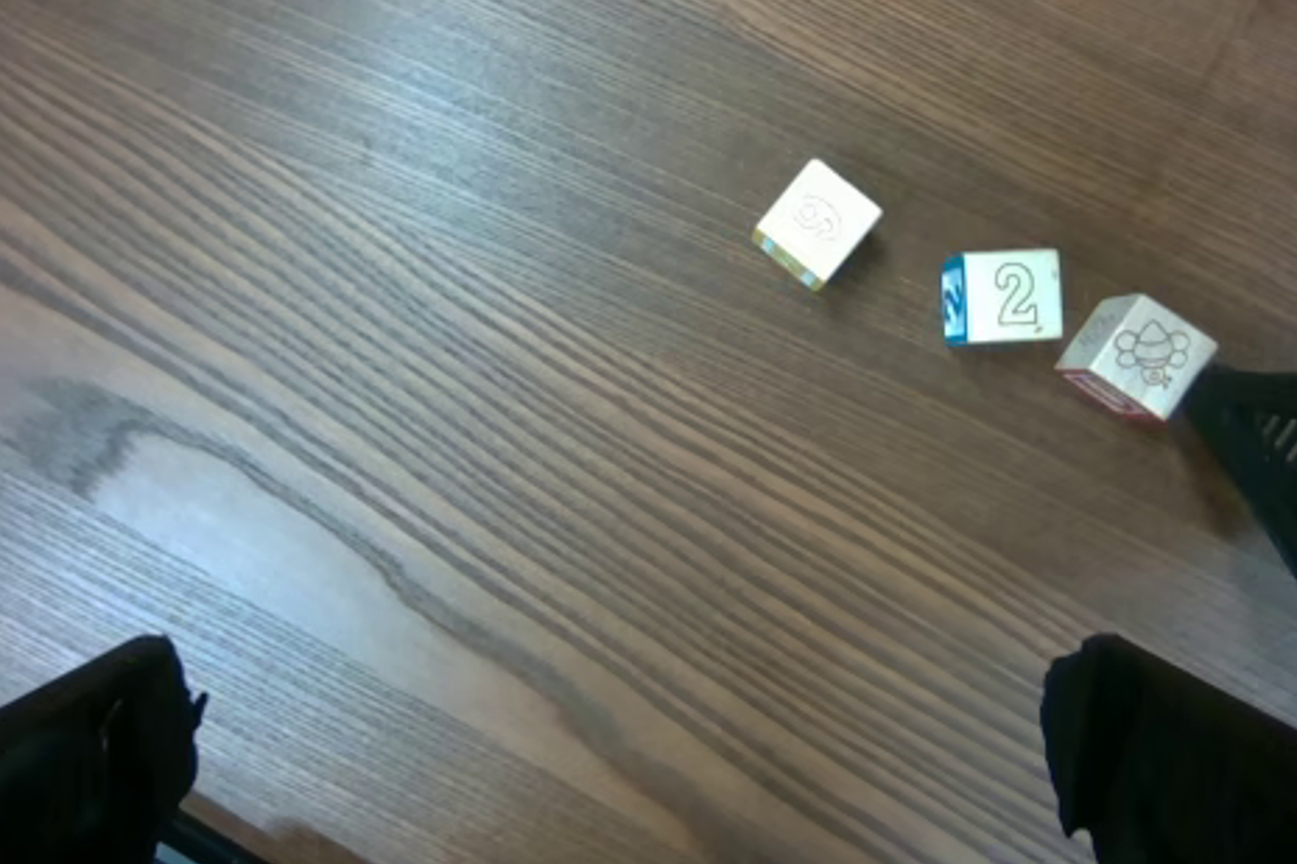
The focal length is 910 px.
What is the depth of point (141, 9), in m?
0.347
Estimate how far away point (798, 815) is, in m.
0.321
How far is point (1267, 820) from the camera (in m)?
0.067
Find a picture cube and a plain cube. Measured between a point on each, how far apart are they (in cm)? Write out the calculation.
Picture cube: pixel (1139, 353), depth ≈ 28.7 cm
Plain cube: pixel (820, 219), depth ≈ 29.6 cm
Difference in the image plane ≈ 10.9 cm
Depth difference = 29.6 − 28.7 = 0.9 cm
Distance = √(difference in the image plane² + depth difference²) = √(10.9² + 0.9²) = 10.9 cm
